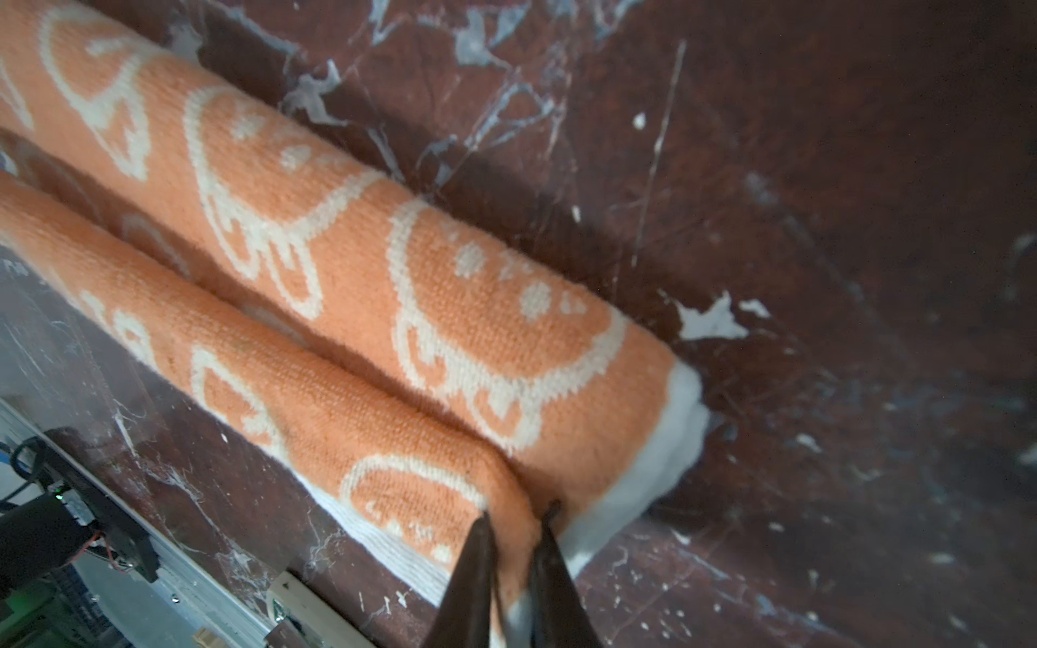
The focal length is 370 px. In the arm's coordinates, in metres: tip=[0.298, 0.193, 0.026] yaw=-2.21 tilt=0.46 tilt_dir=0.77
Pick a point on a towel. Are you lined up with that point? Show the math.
Towel: pixel (393, 314)
Spot straight below the gripper: (526, 486)
Offset right in the image: about -0.023 m
Offset up in the image: about 0.055 m
Image right, in the arm's axes = (cos(yaw), sin(yaw)) = (cos(-2.21), sin(-2.21)) = (-0.597, -0.803)
Image up, in the arm's axes = (-sin(yaw), cos(yaw)) = (0.803, -0.597)
Move = offset right * image right + offset up * image up = -0.023 * (-0.597, -0.803) + 0.055 * (0.803, -0.597) = (0.058, -0.014) m
Target = tip + move = (0.298, 0.193) + (0.058, -0.014) = (0.356, 0.179) m
Length of the move = sqrt(0.058^2 + (-0.014)^2) = 0.060 m
Lined up (within 0.02 m)? 0.060 >= 0.02, so no
